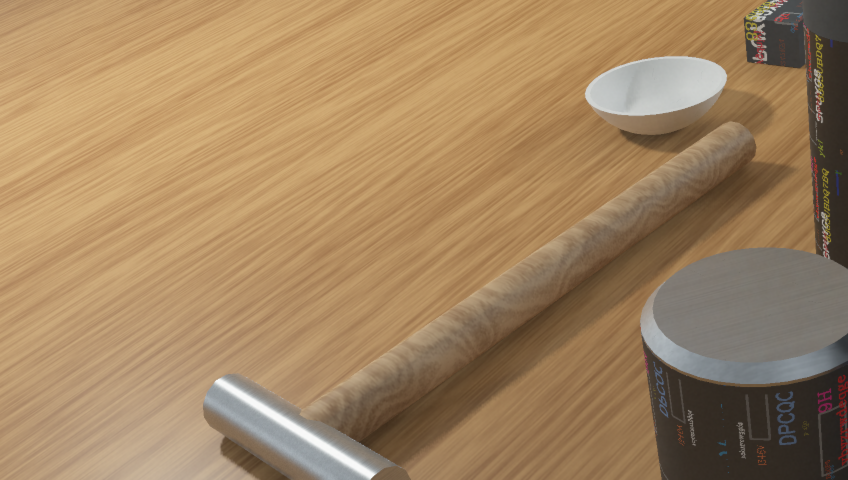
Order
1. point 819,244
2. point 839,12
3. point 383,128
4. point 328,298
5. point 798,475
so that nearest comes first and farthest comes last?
1. point 798,475
2. point 839,12
3. point 819,244
4. point 328,298
5. point 383,128

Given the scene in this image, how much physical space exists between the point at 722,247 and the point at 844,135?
116 millimetres

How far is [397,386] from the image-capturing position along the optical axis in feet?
1.727

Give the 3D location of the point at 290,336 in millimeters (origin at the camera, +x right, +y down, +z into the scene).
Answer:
(-66, 48, 615)

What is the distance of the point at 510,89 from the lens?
2.720 ft

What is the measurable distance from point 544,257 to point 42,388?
0.850 ft

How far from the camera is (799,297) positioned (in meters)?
0.346

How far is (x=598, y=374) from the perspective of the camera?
537 mm

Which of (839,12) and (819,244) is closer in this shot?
(839,12)

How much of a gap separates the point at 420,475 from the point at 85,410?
0.186m

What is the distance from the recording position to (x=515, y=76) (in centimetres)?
84.7

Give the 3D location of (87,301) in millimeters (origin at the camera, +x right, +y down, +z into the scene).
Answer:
(-188, 34, 689)

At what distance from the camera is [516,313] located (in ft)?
1.851

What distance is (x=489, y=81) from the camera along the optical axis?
33.40 inches

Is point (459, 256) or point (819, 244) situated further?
point (459, 256)

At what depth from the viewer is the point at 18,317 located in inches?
27.15

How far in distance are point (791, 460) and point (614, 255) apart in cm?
27.4
